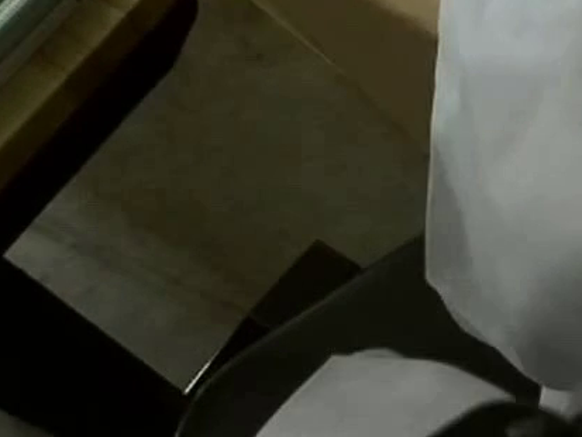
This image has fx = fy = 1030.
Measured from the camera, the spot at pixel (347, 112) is 1.66 m away.
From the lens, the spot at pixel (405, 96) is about 1.64 m away.
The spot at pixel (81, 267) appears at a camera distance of 1.65 m.
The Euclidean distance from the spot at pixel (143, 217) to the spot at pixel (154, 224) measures 0.02 m.
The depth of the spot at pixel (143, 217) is 1.66 m.
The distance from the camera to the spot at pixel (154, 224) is 1.65 m.
